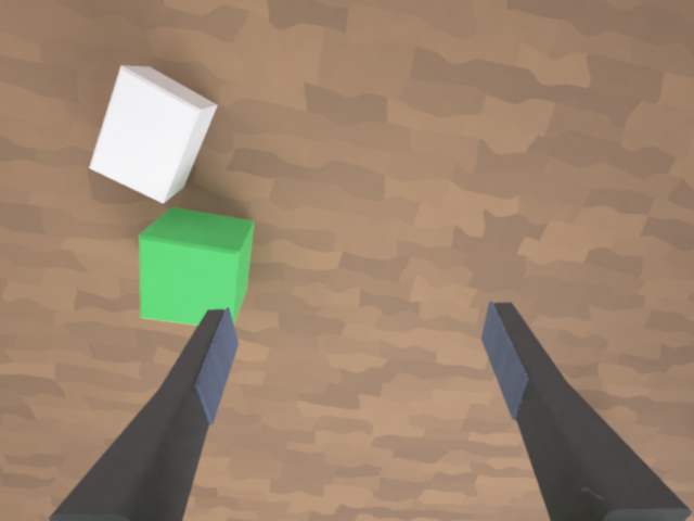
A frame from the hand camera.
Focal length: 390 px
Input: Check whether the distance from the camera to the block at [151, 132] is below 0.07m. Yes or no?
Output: No
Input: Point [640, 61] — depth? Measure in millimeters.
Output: 181mm
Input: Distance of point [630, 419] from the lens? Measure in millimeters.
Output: 281mm
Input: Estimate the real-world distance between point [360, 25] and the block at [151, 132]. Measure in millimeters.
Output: 99mm
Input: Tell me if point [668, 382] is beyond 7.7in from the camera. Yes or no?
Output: Yes
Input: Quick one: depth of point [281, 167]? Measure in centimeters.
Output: 19.3cm
